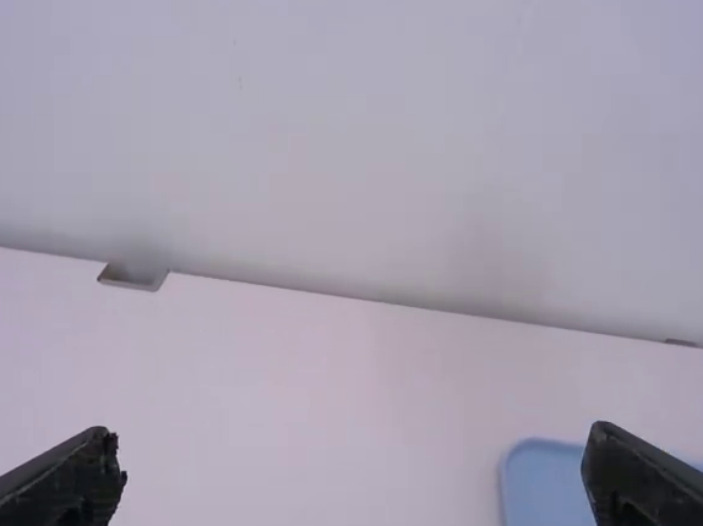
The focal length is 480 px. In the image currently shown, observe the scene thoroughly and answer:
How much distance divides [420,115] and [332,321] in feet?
0.672

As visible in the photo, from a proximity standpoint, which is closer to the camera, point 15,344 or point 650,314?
point 15,344

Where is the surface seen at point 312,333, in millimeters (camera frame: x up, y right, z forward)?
(-66, -36, 450)

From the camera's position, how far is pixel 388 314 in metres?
0.478

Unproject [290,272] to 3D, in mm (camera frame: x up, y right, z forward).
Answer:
(-10, -64, 508)

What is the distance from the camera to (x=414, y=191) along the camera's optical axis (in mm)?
430

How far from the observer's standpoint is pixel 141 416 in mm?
369

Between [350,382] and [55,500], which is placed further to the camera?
[350,382]

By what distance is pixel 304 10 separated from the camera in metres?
0.346

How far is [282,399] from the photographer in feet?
1.287

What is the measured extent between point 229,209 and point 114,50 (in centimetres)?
16.1

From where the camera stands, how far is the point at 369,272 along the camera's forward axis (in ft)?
1.629

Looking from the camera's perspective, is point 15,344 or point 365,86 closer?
point 365,86

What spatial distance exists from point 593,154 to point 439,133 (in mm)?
126

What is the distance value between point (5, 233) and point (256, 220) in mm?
290

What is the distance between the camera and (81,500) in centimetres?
8.1

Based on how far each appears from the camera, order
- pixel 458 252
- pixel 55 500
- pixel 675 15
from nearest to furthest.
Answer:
pixel 55 500 → pixel 675 15 → pixel 458 252

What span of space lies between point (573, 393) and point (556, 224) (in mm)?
152

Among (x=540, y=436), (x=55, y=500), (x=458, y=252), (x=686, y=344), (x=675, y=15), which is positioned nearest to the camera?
(x=55, y=500)

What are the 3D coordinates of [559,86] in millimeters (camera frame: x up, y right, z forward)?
(131, 154, 359)

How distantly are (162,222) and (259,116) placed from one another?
163mm

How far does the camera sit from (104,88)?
40.1 cm

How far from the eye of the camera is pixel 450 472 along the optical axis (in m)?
0.357
